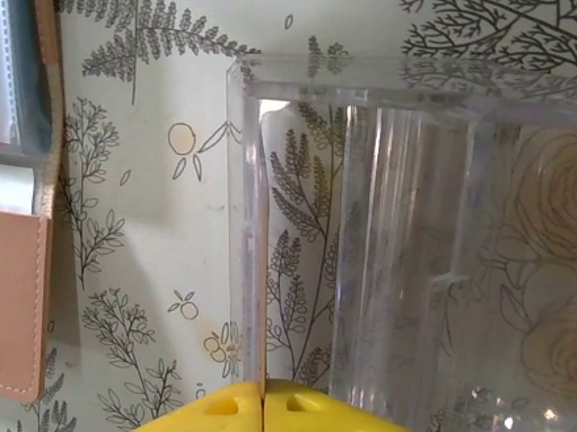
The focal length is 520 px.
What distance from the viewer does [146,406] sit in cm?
17.0

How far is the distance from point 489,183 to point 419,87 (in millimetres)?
28

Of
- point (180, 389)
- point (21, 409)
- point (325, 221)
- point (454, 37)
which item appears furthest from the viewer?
point (21, 409)

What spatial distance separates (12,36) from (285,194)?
0.079m

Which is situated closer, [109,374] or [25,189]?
[25,189]

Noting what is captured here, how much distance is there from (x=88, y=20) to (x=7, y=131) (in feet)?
0.119

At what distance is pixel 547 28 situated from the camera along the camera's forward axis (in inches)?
4.32

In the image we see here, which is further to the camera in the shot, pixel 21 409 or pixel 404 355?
pixel 21 409

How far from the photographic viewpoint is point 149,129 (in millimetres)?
136

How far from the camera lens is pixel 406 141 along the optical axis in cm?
12.3

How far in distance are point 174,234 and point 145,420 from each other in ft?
0.237

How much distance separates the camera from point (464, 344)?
0.138 meters

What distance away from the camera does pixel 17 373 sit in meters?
0.149

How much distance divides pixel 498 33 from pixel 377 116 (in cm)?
3.1

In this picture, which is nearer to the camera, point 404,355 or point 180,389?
point 404,355

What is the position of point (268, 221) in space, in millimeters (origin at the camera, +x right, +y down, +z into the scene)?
(-5, 1, 138)

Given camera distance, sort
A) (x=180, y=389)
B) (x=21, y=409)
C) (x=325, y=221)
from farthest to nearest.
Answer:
1. (x=21, y=409)
2. (x=180, y=389)
3. (x=325, y=221)

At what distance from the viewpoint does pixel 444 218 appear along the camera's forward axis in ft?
0.417

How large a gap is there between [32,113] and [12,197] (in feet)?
0.088

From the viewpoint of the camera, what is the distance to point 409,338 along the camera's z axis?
140 mm

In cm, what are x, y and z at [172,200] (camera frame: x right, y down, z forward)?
(-3.2, -0.4, 14.2)

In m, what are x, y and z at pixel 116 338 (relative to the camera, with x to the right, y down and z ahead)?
(-0.056, 0.040, 0.163)

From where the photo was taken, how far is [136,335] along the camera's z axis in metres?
0.161
